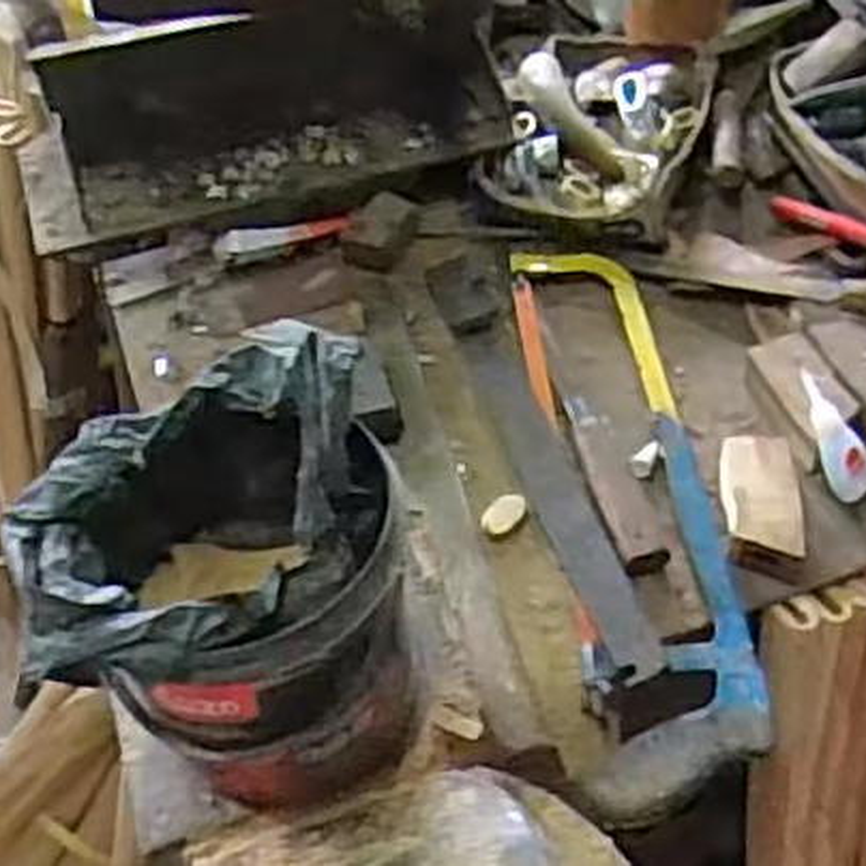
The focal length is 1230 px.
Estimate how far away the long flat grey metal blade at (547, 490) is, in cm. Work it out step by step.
Opposite edges: (456, 257), (637, 679)
Physical size ≈ 30.1 cm
Size in pixels = √((637 − 456)² + (679 − 257)²) = 459 px
Depth = focal length × physical size / size in pixels = 1230 × 30.1 / 459 = 80.7 cm
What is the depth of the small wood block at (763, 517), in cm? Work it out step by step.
Opposite edges: (751, 435), (773, 577)
Physical size ≈ 8.9 cm
Size in pixels = √((773 − 751)² + (577 − 435)²) = 144 px
Depth = focal length × physical size / size in pixels = 1230 × 8.9 / 144 = 76.0 cm
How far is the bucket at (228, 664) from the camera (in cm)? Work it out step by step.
Opposite edges: (261, 326), (261, 811)
Physical size ≈ 18.8 cm
Size in pixels = 811 − 326 = 485 px
Depth = focal length × physical size / size in pixels = 1230 × 18.8 / 485 = 47.7 cm
